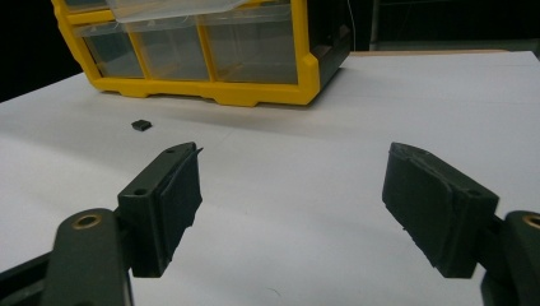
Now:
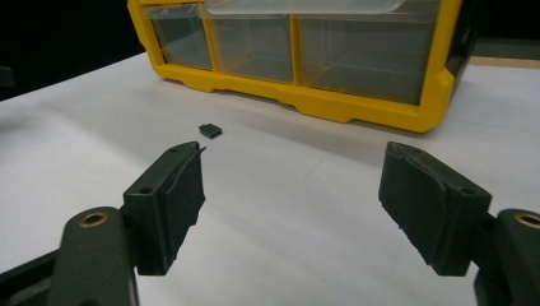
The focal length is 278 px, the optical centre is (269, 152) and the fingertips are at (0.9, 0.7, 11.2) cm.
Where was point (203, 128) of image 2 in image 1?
[135, 124]
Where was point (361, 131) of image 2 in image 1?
[265, 111]
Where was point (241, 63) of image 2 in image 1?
[170, 70]
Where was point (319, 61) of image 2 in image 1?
[232, 62]
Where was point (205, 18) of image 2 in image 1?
[130, 32]
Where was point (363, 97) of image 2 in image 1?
[263, 84]
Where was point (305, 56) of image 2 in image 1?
[217, 57]
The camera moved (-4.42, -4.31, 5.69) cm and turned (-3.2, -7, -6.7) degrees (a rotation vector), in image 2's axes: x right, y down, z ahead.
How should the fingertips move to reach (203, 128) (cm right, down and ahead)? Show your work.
Match in image 1: (135, 124)
Lens distortion: small
Corrected for the turn = (135, 124) rotated by (3.2, 7, 6.7) degrees = (179, 97)
Disparity in y = 97 - 128 = -31 px
Pixels from centre = 97 - 152 = -55 px
Depth = (focal length * move down - pixels from centre * move ahead) / disparity = (278 * (-4.31) - (-55) * 5.69) / (-31) = (-1198.18 - (-312.95)) / (-31) = -885.23 / (-31) = 28.6 cm
Right of the camera = (x - centre x) * depth / focal length = (203 - 269) * 28.6 / 278 = -6.8 cm
Down from the camera = (y - centre y) * depth / focal length = (128 - 152) * 28.6 / 278 = -2.5 cm
From the fingertips = (right, down, depth) - fingertips = (-6.8, -2.5, 28.6) - (0.9, 0.7, 11.2) = (-7.7, -3.2, 17.4) cm
Between the fingers? no
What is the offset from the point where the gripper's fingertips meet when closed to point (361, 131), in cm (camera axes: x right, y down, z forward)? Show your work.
Match in image 1: (265, 111)
Lens distortion: small
Corrected for the turn = (265, 111) rotated by (3.2, 7, 6.7) degrees = (305, 96)
Disparity in x = 305 - 361 = -56 px
Pixels from centre = 305 - 269 = 36 px
Depth = (focal length * move right - pixels from centre * move ahead) / disparity = (278 * (-4.42) - 36 * 5.69) / (-56) = (-1228.76 - 204.84) / (-56) = -1433.6 / (-56) = 25.6 cm
Right of the camera = (x - centre x) * depth / focal length = (361 - 269) * 25.6 / 278 = 8.5 cm
Down from the camera = (y - centre y) * depth / focal length = (131 - 152) * 25.6 / 278 = -1.9 cm
From the fingertips = (right, down, depth) - fingertips = (8.5, -1.9, 25.6) - (0.9, 0.7, 11.2) = (7.6, -2.6, 14.4) cm
Between the fingers? no
